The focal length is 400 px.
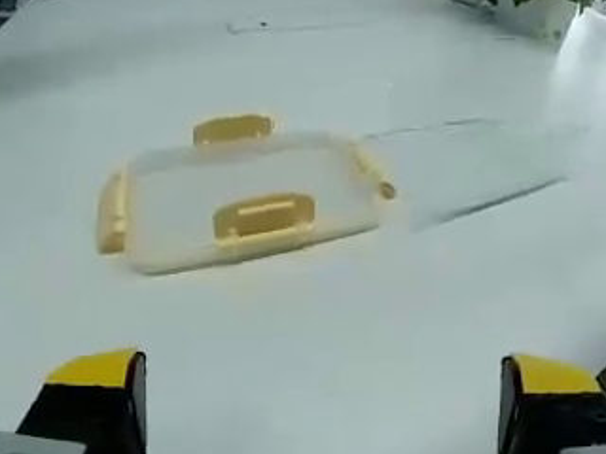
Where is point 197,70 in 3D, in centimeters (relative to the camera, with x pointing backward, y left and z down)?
(-42.6, 12.4, -17.6)

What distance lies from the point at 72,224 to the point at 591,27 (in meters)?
1.46

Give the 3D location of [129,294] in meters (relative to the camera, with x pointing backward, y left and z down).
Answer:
(-0.216, 0.100, 0.041)

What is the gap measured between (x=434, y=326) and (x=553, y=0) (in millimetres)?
763

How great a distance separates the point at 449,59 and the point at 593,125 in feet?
0.74

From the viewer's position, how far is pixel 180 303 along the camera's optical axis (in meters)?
0.22

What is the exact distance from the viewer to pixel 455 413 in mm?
177

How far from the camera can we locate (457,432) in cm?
17.0

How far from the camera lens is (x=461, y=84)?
450mm

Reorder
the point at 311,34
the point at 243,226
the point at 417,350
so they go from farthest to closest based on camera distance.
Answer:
the point at 311,34, the point at 243,226, the point at 417,350

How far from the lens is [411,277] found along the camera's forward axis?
23.8 centimetres

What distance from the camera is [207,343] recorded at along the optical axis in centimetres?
20.1

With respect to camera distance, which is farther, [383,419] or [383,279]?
[383,279]

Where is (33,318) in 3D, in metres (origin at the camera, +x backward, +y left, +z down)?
(-0.194, 0.159, 0.059)

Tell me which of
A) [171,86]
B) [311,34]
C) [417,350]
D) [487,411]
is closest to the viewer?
[487,411]

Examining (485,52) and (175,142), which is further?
(485,52)

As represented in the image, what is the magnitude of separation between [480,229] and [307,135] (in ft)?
0.54

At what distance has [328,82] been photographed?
42.1 centimetres

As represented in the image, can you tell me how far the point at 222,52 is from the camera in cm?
46.9

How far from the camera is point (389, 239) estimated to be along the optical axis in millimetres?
260

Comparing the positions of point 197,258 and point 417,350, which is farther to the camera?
point 197,258

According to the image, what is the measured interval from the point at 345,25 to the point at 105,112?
1.336 ft

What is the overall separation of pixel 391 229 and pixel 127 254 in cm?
17.2
